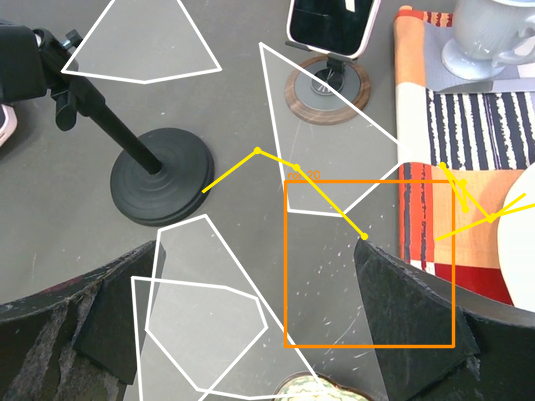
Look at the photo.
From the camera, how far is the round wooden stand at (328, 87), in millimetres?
353
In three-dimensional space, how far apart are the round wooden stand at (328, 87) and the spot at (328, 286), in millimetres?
209
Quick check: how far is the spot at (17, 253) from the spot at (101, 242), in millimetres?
97
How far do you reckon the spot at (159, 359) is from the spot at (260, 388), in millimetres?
92
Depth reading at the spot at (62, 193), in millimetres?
366
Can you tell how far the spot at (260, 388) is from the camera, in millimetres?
265
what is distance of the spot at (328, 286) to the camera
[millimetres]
288
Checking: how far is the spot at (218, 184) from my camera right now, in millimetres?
341
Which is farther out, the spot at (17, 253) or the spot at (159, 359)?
spot at (17, 253)
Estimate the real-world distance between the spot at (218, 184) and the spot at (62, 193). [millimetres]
182
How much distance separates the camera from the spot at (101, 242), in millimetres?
335
